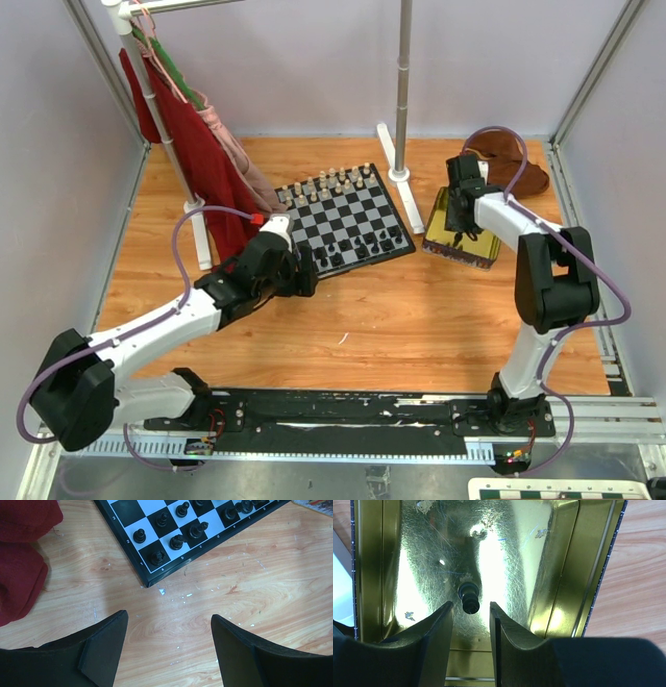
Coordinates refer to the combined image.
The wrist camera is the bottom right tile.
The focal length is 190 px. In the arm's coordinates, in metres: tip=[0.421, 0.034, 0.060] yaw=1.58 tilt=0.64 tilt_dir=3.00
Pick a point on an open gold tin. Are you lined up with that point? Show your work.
Open gold tin: at (597, 564)
Going straight down, the gripper lands at: (471, 605)
Gap right in the picture ~ 0.095 m
Gap up in the picture ~ 0.033 m
Picture right, in the arm's axes = (cos(yaw), sin(yaw)) = (cos(1.58), sin(1.58)) = (-0.009, 1.000)
Picture up, in the arm's axes = (-sin(yaw), cos(yaw)) = (-1.000, -0.009)
Move = gap right * picture right + gap up * picture up = 0.095 * (-0.009, 1.000) + 0.033 * (-1.000, -0.009) = (-0.034, 0.095) m
Goal = tip + move = (0.421, 0.034) + (-0.034, 0.095) = (0.387, 0.129) m
Distance to move = sqrt((-0.034)**2 + 0.095**2) = 0.101 m
Lined up (within 0.02 m)? 0.101 >= 0.02, so no
